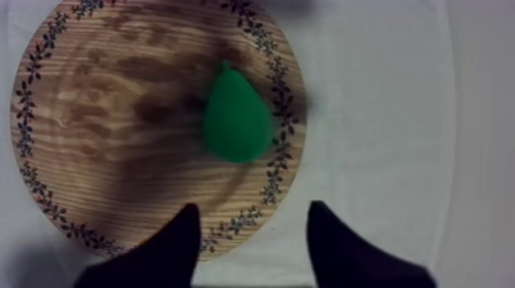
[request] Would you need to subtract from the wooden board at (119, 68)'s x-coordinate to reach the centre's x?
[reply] no
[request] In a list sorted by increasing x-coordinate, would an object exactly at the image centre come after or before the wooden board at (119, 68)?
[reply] after
